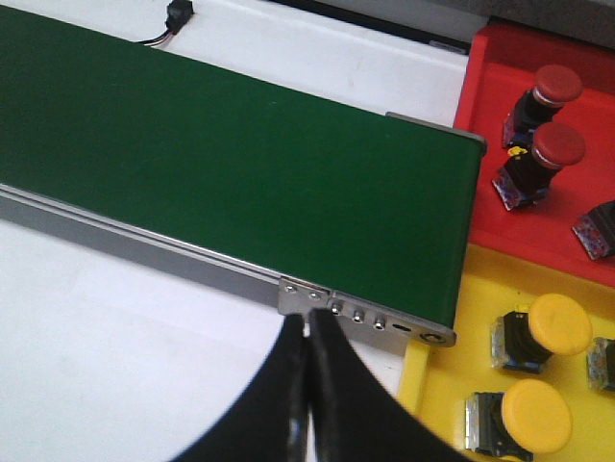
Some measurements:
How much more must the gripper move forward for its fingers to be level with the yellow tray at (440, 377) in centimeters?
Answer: 18.2
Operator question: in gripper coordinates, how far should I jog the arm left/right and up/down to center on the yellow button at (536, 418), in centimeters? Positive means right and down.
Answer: [12.2, 12.0]
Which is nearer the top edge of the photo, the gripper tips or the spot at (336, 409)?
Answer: the gripper tips
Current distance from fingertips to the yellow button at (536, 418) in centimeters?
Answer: 20.2
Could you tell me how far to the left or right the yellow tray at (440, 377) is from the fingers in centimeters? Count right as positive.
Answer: 9.3
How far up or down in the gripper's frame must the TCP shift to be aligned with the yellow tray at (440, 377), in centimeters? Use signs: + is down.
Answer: 15.4
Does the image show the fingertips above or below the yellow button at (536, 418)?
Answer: above
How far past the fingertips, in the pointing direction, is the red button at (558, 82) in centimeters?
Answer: 29.6
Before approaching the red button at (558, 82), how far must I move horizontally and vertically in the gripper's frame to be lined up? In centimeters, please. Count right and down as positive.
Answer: [19.6, -4.0]
